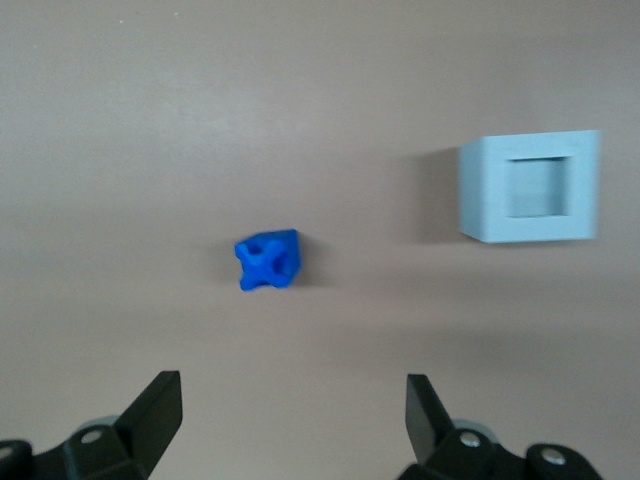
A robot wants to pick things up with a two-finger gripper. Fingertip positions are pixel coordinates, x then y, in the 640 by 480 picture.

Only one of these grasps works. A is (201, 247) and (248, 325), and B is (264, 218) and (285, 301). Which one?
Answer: B

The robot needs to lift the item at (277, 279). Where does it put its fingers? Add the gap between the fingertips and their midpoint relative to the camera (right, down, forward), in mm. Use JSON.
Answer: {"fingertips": [[233, 265], [303, 256]], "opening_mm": 69, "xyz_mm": [-54, 20, 369]}

